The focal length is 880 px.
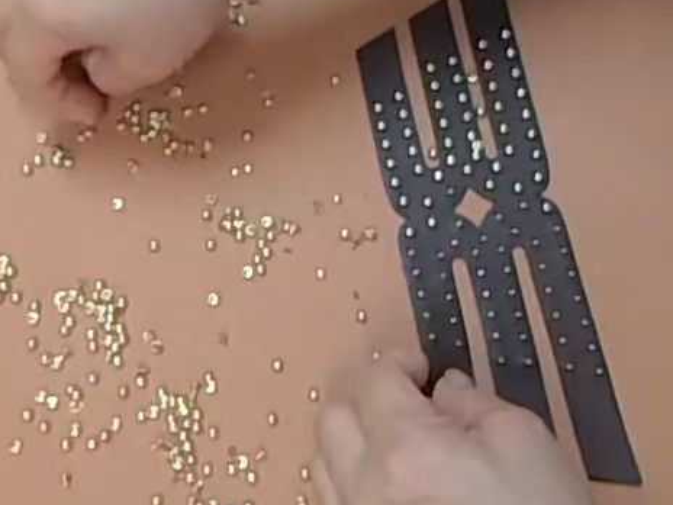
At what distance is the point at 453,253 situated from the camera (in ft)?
1.178

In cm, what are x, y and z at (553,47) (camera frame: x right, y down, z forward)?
(9.5, -9.0, 38.4)

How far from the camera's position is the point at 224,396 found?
34.8cm

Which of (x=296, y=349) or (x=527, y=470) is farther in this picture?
(x=296, y=349)

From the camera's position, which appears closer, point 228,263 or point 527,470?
point 527,470

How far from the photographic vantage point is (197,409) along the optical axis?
1.137 feet

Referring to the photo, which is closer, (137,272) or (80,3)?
(80,3)

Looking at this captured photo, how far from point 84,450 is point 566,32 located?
26.6 cm

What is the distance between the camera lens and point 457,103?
1.244 ft

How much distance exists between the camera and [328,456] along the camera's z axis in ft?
1.023

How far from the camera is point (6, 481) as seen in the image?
0.340 meters

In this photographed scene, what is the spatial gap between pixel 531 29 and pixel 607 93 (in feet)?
0.145

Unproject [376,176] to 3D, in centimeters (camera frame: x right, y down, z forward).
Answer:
(1.7, -3.2, 37.2)

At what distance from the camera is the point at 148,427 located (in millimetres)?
345

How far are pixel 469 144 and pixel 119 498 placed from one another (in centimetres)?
19.9

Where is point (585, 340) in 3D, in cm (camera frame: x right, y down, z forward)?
(9.7, 3.4, 34.6)

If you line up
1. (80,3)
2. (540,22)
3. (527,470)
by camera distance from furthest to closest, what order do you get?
1. (540,22)
2. (80,3)
3. (527,470)

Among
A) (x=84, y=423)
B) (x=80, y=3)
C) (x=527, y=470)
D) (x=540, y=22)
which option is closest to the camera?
(x=527, y=470)

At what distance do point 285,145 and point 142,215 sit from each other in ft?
0.220

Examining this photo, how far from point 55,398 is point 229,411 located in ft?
0.227

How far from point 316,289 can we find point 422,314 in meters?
0.044

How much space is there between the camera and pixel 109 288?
36.2 centimetres

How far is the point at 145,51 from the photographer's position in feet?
1.072
